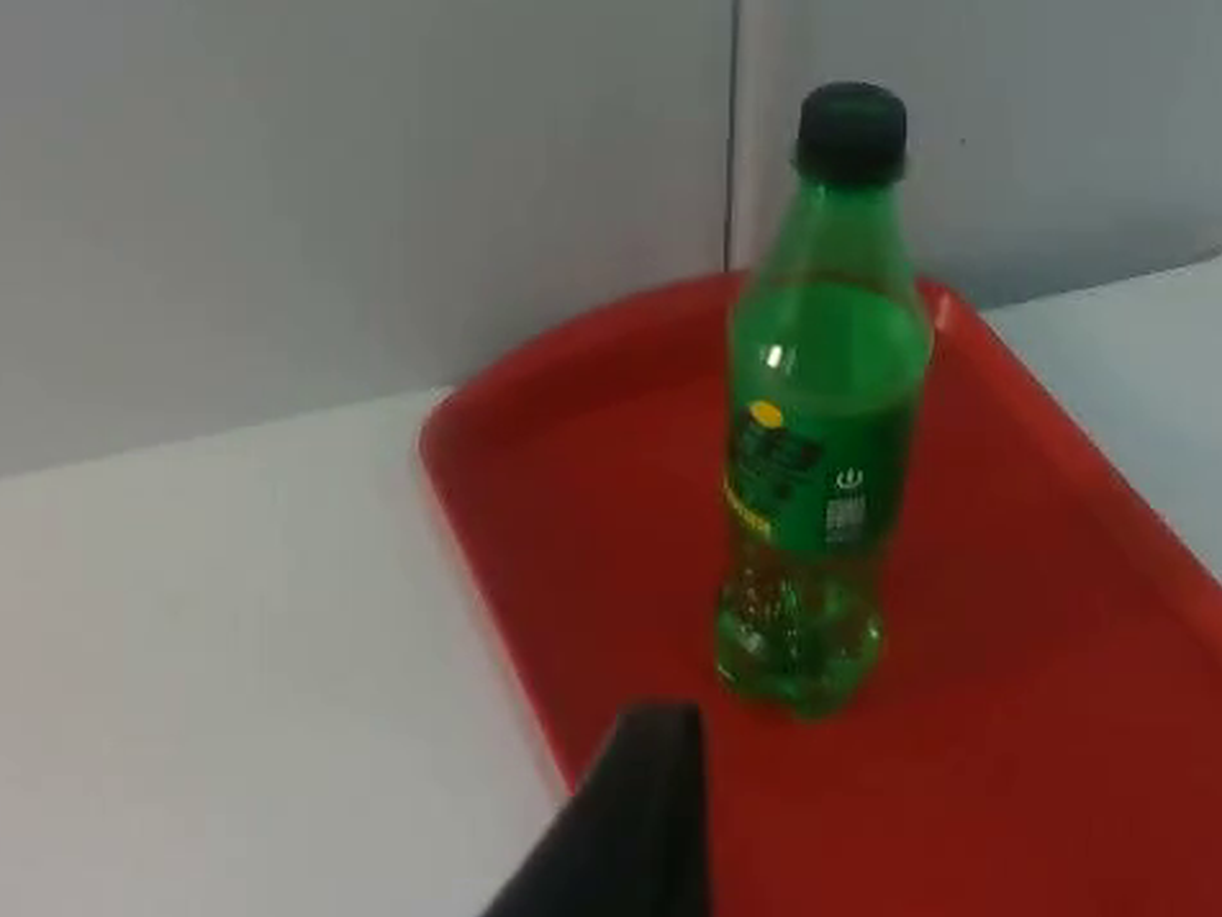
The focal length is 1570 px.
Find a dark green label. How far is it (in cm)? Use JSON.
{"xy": [817, 484], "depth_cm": 47.0}
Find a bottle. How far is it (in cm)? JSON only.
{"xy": [827, 324], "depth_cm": 44.6}
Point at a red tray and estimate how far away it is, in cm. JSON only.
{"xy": [1079, 769], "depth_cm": 55.2}
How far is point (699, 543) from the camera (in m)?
0.621
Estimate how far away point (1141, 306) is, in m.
0.747
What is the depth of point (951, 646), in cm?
58.9
